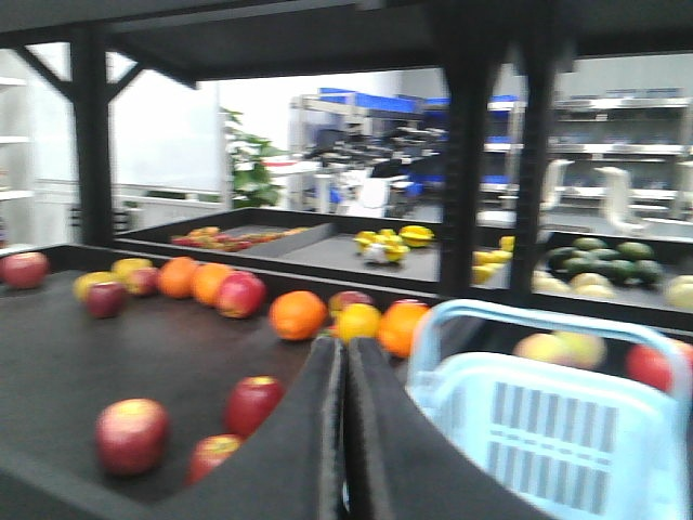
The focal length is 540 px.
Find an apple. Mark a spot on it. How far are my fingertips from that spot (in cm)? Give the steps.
Where the fingertips would meet: pixel (343, 377), depth ~ 12.0 cm
Apple: pixel (133, 425), depth ~ 57.1 cm
Forward = object depth - fingertip depth = 57.1 - 12.0 = 45.1 cm
Right of the fingertips ~ -22.0 cm
Down from the fingertips ~ 16.1 cm
Distance = sqrt(forward**2 + right**2 + down**2) = sqrt(45.1**2 + (-22.0)**2 + 16.1**2) = 52.7 cm
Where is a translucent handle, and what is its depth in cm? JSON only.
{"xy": [425, 360], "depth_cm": 44.2}
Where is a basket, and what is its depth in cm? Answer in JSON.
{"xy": [588, 444], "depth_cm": 48.9}
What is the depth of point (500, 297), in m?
1.045
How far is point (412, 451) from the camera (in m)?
0.074
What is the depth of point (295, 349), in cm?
92.8
